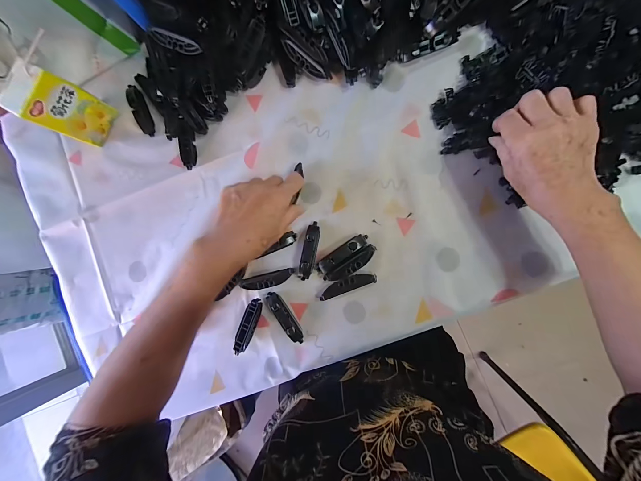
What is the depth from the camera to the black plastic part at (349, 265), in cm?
37.2
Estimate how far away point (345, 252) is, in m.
0.368
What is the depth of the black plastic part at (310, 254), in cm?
38.1
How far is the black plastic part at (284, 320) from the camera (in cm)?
38.1
